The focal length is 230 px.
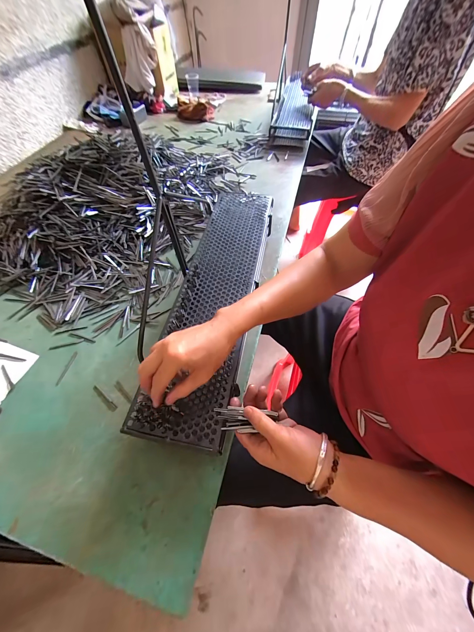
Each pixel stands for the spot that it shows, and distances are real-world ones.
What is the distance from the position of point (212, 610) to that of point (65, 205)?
122.4 cm

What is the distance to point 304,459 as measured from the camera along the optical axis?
0.250 meters

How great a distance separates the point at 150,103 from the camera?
1183 millimetres

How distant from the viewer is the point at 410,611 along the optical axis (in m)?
0.679

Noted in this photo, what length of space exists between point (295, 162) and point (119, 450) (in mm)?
1032

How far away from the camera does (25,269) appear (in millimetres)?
577

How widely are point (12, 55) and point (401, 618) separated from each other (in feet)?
7.507

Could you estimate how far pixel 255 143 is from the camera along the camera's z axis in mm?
953

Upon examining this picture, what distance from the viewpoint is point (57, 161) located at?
627 millimetres

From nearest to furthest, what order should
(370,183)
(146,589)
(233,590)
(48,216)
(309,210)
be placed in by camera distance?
(146,589), (48,216), (233,590), (370,183), (309,210)

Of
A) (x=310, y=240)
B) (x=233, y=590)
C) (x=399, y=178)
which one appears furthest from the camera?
(x=310, y=240)

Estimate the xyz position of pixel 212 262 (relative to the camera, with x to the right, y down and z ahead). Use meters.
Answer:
(-0.054, -0.117, 0.504)

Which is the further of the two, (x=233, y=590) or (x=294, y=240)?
(x=294, y=240)

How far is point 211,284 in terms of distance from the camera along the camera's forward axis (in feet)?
1.538

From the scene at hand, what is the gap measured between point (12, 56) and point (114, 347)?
126.5 centimetres

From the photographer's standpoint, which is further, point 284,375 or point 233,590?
point 284,375

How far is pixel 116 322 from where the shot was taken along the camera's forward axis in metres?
0.510

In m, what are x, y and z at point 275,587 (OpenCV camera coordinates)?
(0.118, 0.834, 0.711)

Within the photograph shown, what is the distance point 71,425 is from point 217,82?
176.2cm

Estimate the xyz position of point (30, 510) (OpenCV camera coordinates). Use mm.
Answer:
(-301, 284, 337)

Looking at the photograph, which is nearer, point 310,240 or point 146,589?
point 146,589

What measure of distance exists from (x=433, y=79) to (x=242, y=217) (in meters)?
0.697

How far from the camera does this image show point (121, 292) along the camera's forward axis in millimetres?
552
